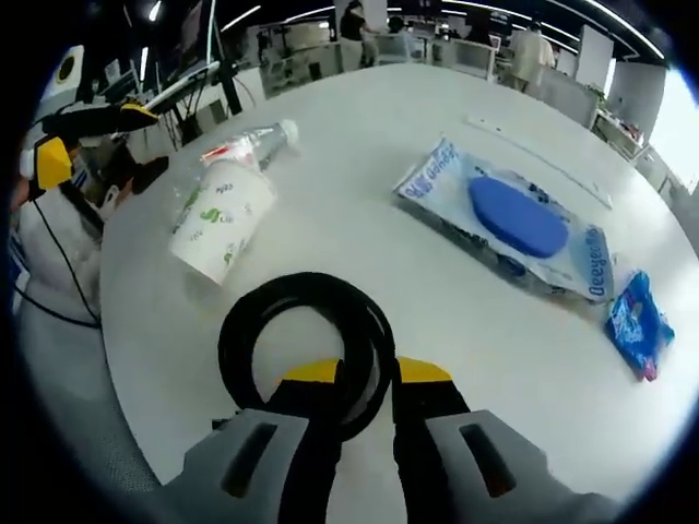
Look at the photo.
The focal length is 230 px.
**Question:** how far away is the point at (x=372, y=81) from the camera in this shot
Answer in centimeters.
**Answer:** 47.2cm

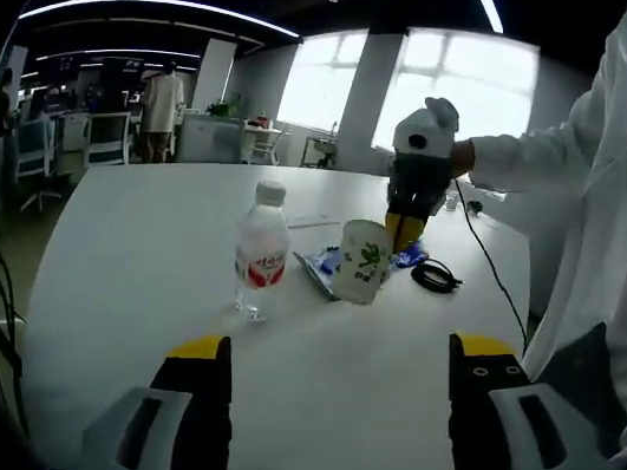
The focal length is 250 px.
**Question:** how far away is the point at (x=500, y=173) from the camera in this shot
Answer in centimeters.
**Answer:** 28.3cm

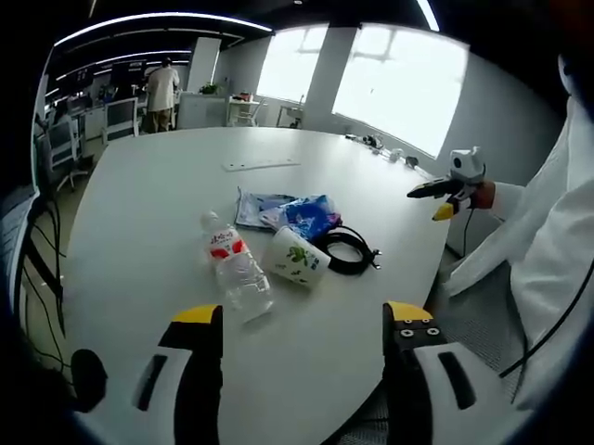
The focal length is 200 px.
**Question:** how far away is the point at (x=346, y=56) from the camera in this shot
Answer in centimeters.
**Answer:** 219.9cm

